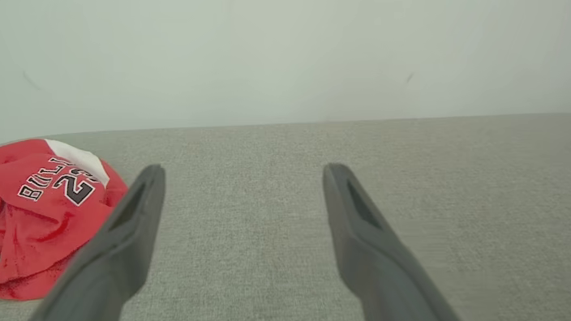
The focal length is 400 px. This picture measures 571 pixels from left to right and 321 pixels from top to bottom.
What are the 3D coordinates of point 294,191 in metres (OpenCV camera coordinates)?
(0.006, 0.025, 0.322)

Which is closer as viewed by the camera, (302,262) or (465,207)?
(302,262)

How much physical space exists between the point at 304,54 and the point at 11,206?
1.441ft

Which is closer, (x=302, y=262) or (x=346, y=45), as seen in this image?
(x=302, y=262)

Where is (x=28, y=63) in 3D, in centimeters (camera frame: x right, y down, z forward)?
(-38.6, -14.7, 54.4)

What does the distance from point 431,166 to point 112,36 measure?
45.9 centimetres

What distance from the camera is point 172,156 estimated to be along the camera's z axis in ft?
1.239

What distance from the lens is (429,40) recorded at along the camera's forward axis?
1.974 feet

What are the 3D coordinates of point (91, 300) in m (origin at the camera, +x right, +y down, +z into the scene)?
(-0.034, 0.025, 0.064)

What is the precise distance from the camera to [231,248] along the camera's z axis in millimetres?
264

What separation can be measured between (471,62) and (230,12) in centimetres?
37.0

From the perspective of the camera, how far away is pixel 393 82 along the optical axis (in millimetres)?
624

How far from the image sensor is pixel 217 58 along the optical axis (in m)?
0.575

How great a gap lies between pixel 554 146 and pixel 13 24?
2.259 feet

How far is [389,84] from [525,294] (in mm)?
431

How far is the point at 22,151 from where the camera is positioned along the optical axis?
328 mm

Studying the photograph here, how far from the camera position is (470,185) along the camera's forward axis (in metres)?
0.337

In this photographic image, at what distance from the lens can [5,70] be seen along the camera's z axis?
1.783ft

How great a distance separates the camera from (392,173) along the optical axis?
1.148ft

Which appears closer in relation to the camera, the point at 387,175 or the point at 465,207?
the point at 465,207

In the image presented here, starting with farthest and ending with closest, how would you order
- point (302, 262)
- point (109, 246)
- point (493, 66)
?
point (493, 66)
point (302, 262)
point (109, 246)

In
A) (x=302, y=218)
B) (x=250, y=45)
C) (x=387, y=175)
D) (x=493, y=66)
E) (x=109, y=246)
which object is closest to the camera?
(x=109, y=246)

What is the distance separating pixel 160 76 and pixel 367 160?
359mm
